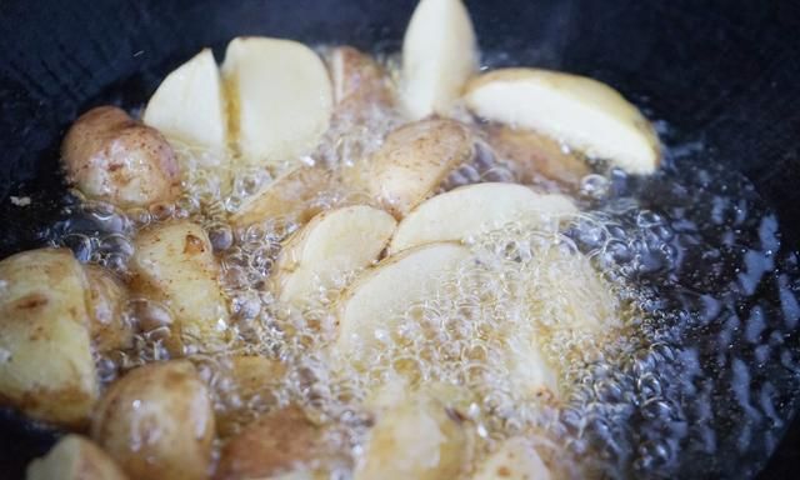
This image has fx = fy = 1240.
teleop here, will the potato slice at (568, 114) fit between the pads at 0.05 m open?
Yes.
Could you tell me how long the potato slice at (568, 114) is in the real world? Tell me briefly.
Best guess, 0.071 m.
how far the potato with brown spots at (183, 281) from the small whole potato at (119, 159)
Tell me briefly.
0.050 m
How far into the scene is the potato slice at (568, 114), counting from the camera? Tell me briefly.
0.444 m, roughly.
